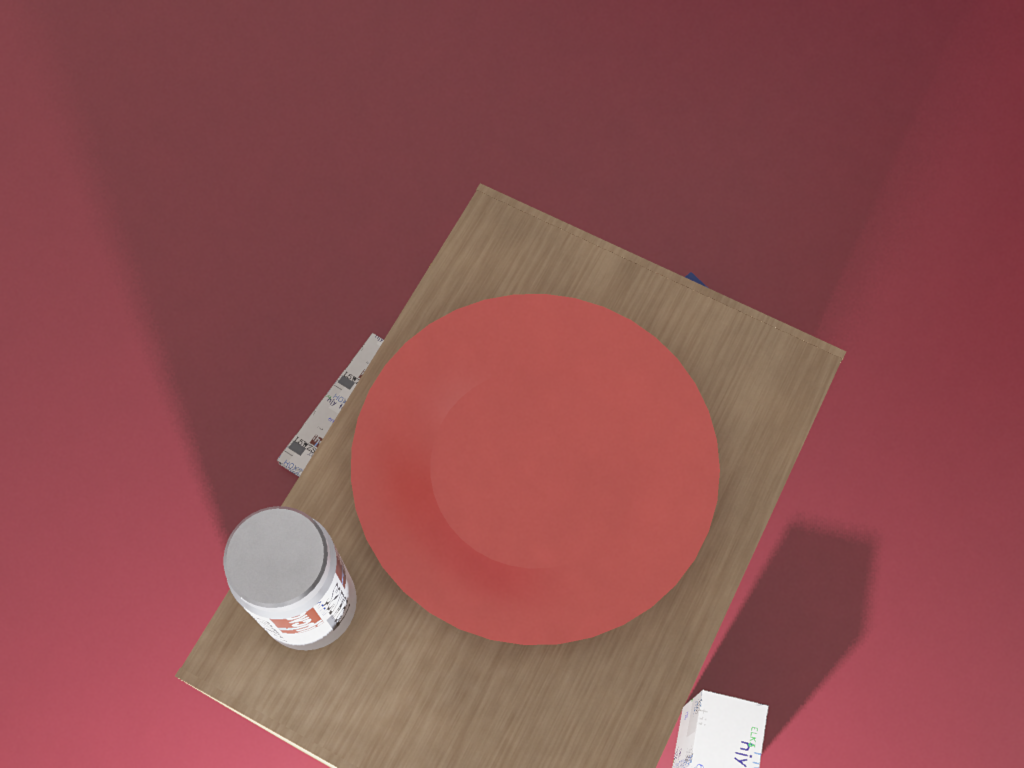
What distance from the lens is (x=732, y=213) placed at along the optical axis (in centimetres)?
148.0

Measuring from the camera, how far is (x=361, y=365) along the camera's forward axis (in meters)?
1.382

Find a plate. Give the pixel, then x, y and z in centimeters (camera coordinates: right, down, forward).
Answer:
(535,469), at (1.6, 5.8, 80.7)

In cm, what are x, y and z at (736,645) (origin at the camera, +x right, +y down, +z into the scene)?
(24.1, 28.1, 128.0)

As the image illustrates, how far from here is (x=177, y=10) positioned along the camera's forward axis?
158.8 cm

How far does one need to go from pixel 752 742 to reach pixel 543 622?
1.472ft

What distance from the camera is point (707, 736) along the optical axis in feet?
3.653

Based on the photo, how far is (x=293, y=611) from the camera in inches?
26.06

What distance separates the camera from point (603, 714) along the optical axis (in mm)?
751

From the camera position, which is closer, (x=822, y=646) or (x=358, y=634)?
(x=358, y=634)

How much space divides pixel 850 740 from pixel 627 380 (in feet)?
2.050

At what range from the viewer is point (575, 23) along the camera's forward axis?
1.587m

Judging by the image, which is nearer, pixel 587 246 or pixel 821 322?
pixel 587 246

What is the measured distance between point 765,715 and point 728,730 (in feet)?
0.126

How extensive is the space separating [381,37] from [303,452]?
0.587m

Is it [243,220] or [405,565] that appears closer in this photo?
[405,565]

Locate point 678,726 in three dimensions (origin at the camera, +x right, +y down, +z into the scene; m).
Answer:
(0.174, 0.359, 1.248)

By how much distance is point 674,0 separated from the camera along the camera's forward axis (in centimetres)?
160.3
